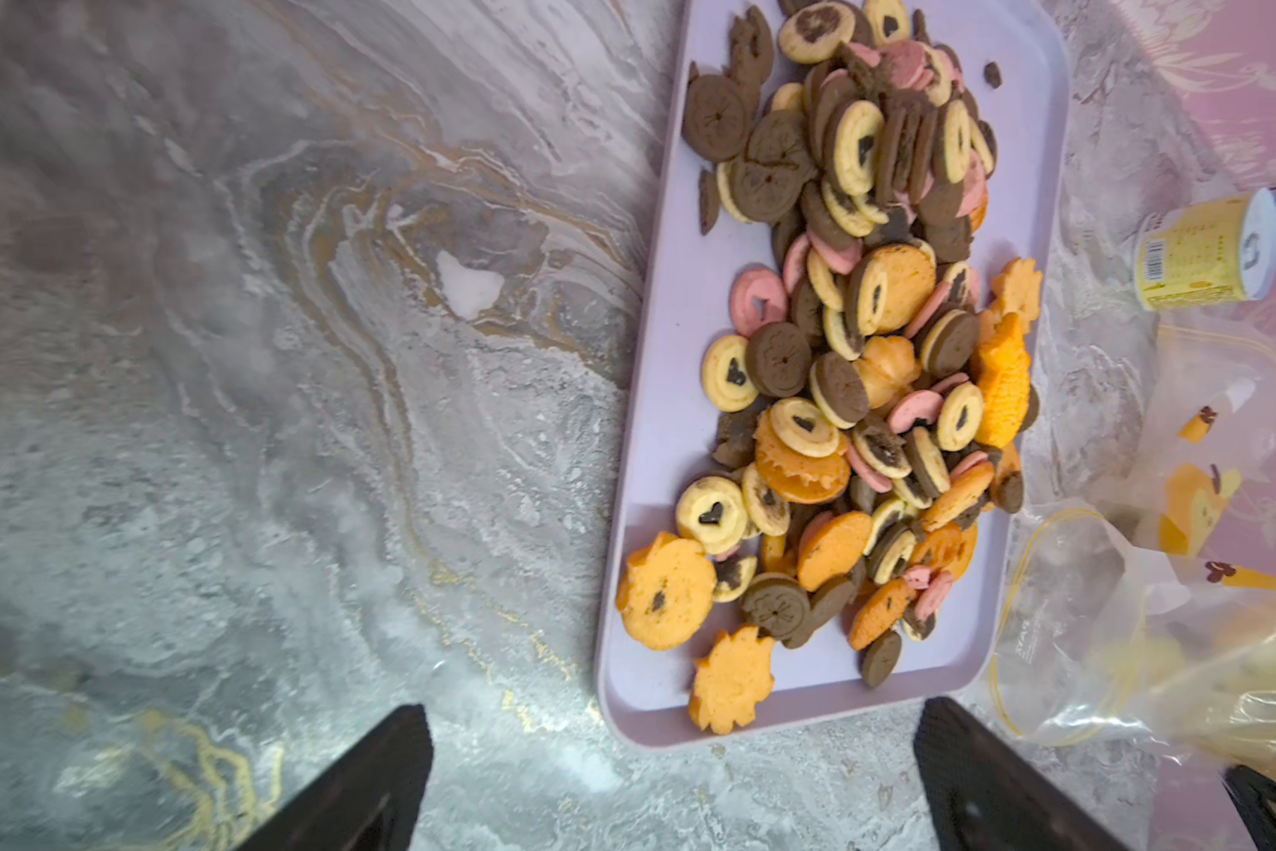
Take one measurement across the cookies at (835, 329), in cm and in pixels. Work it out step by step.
Physical size ≈ 2.8 cm
Opposite edges: (822, 309), (856, 359)
Apparent size = √((856 − 822)² + (359 − 309)²) = 60 px
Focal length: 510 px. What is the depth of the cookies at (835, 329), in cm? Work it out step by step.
Depth = focal length × physical size / apparent size = 510 × 2.8 / 60 = 23.8 cm
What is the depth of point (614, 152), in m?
0.19
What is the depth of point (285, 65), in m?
0.14
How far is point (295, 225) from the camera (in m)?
0.15
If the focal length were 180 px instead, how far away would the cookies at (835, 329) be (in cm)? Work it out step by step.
Depth = focal length × physical size / apparent size = 180 × 2.8 / 60 = 8.4 cm
